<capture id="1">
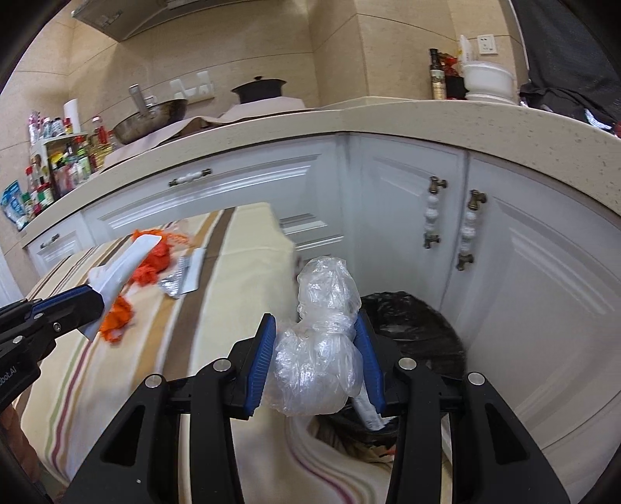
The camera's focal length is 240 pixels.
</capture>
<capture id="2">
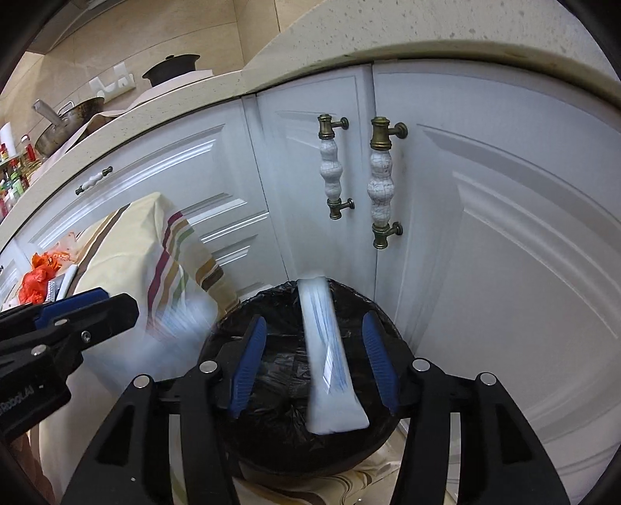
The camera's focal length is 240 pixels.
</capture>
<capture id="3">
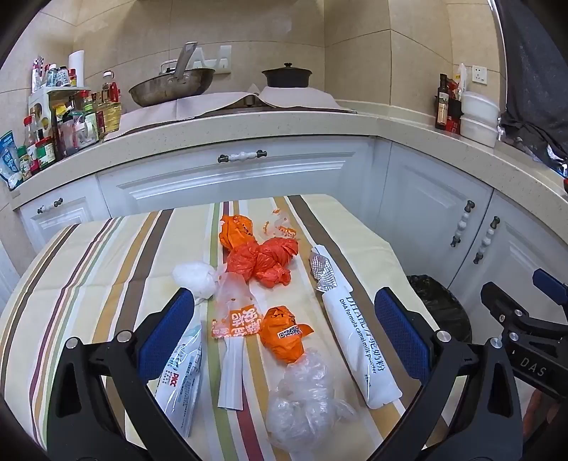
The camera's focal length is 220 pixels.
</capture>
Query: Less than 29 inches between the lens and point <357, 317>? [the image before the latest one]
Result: yes
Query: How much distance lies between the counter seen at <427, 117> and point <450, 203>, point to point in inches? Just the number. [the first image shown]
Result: 5.2
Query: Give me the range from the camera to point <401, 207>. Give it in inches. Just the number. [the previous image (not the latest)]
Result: 7.9
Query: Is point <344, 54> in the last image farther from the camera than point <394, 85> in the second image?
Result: yes
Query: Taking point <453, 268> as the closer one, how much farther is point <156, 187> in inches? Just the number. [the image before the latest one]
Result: 11.1
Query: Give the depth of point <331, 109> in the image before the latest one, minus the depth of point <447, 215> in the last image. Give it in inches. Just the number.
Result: -8.1
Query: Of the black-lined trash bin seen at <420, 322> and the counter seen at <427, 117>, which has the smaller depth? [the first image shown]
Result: counter
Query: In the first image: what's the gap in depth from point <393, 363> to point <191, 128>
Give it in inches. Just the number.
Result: 17.2
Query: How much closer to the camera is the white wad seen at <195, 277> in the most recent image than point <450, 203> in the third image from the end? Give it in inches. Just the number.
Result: 2.9
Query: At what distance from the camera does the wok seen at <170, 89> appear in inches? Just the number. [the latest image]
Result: 19.3
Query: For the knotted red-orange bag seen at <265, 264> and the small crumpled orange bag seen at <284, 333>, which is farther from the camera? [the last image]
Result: knotted red-orange bag
